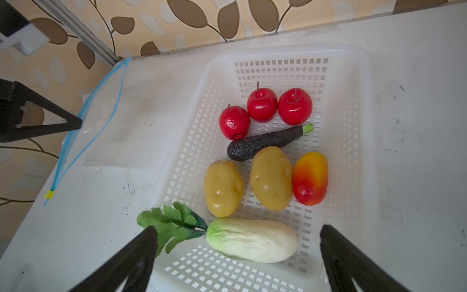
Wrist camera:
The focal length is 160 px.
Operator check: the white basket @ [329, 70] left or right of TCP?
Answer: right
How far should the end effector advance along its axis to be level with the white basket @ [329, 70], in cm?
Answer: roughly 22.4 centimeters
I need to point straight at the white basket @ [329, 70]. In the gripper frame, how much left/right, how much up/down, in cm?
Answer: right by 15.0 centimeters, up by 6.5 centimeters
